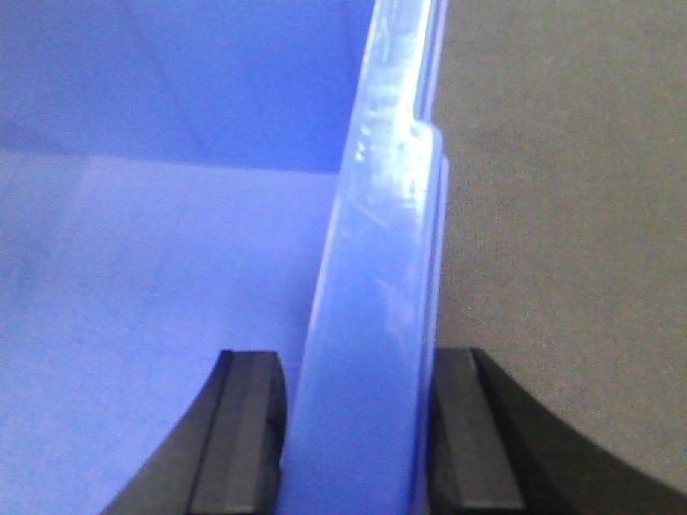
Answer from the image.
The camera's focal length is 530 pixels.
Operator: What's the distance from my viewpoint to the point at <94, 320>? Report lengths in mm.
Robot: In this image, the depth of the point at <94, 320> is roughly 299 mm.
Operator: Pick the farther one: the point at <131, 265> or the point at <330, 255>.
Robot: As for the point at <131, 265> and the point at <330, 255>, the farther away is the point at <131, 265>.
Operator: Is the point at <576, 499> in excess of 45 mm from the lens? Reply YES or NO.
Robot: YES.
